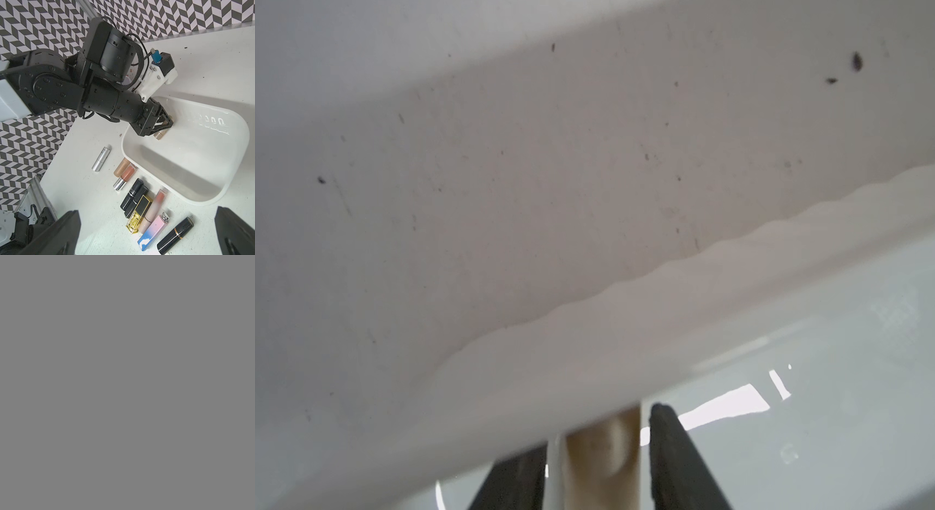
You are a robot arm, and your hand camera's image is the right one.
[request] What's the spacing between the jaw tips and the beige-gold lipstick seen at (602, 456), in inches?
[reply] Estimated at 0.4 in.
